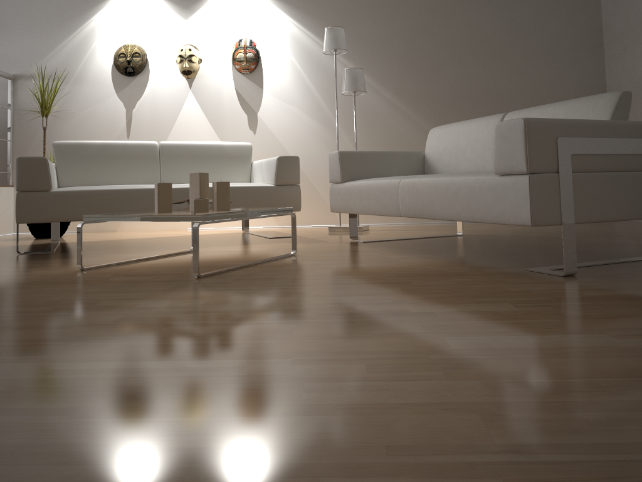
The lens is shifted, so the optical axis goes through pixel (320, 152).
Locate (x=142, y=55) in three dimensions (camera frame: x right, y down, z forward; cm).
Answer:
(-166, -91, 512)

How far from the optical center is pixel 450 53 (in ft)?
16.6

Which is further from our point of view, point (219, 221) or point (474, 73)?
point (474, 73)

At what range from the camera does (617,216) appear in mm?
2098

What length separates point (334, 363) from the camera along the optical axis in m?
1.07

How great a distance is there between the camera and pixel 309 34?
5111mm

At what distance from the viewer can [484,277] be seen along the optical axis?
2.01 metres

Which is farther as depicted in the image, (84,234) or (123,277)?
(84,234)

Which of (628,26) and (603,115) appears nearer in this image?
(603,115)

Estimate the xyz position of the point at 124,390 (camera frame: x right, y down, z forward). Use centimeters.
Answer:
(-34, 41, 96)

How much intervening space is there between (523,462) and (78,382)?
2.53ft

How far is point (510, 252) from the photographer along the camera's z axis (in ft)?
8.92

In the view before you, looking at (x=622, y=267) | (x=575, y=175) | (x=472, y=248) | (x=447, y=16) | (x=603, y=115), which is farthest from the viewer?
(x=447, y=16)

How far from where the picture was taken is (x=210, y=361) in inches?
43.5

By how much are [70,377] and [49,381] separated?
0.04 m

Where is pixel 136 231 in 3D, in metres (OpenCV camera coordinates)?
(-1.69, 0.72, 5.03)

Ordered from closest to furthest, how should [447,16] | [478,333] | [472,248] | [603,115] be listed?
1. [478,333]
2. [603,115]
3. [472,248]
4. [447,16]

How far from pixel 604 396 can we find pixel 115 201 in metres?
3.04

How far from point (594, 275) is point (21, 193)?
118 inches

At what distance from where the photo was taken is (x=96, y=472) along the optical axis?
68 cm

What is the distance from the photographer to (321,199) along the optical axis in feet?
16.4

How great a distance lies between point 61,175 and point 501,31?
3.89 meters

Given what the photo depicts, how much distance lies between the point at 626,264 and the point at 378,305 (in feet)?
4.12
